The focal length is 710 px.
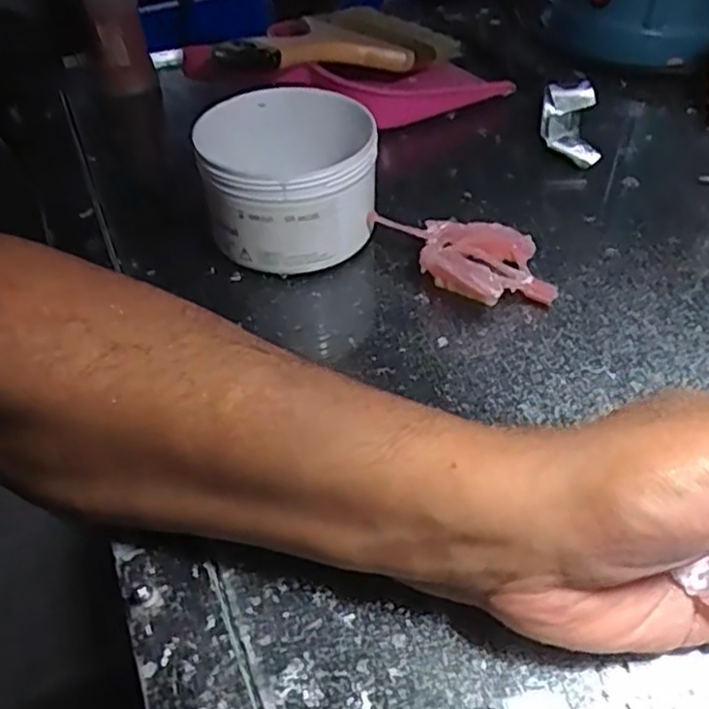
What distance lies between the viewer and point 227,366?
0.219m

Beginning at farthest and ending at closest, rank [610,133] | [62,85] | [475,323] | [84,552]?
1. [84,552]
2. [62,85]
3. [610,133]
4. [475,323]

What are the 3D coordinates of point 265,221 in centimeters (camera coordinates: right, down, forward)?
(-4.3, -6.4, 34.0)

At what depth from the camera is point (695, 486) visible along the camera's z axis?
0.601 ft

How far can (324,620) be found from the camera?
0.238 meters

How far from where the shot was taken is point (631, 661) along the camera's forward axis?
228 mm

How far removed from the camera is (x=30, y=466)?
0.241 metres

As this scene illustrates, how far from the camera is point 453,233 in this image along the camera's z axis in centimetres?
36.3

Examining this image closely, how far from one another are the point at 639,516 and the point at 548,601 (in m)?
0.039

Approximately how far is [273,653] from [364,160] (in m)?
0.223

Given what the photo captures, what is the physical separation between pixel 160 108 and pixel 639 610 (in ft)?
1.550

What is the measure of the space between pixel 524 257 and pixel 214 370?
7.94 inches

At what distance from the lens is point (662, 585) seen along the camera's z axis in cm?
21.3

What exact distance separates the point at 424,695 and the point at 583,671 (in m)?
0.051

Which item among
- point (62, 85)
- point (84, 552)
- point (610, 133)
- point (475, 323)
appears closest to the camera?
point (475, 323)

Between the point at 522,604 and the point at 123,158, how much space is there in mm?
502

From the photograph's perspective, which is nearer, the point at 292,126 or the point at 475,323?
the point at 475,323

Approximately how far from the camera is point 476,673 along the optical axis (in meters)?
0.225

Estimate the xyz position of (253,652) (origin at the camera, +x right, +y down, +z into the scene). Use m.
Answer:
(-0.033, 0.098, 0.234)

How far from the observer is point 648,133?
0.476 meters

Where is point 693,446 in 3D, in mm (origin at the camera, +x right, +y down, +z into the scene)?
(89, 24, 186)

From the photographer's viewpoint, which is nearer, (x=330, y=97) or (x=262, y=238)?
(x=262, y=238)

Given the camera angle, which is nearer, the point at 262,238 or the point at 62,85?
the point at 262,238
